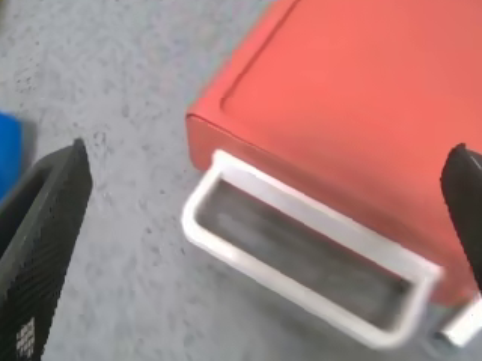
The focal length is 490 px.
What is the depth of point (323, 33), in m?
0.325
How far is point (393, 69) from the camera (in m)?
0.313
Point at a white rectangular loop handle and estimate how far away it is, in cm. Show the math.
Pixel: (229, 169)
Edge pixels: (194, 189), (420, 316)
Apparent span = √((420 - 194)² + (316 - 189)²) = 259 px
Real span ≈ 15.0 cm
Distance from the camera = focal length × real span / apparent span = 490 × 15.0 / 259 = 28.4 cm
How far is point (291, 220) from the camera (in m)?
0.344
